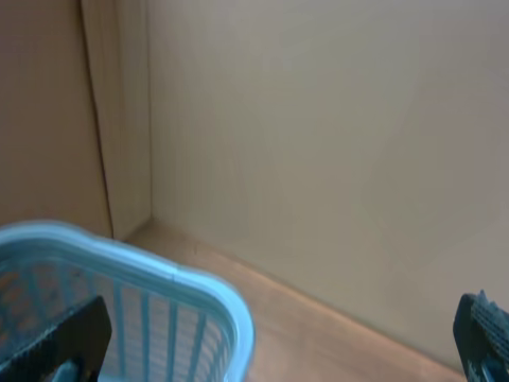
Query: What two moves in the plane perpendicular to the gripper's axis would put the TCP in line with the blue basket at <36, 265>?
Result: left by 28.4cm; down by 17.7cm
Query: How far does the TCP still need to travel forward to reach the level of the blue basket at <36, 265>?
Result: 24.3cm
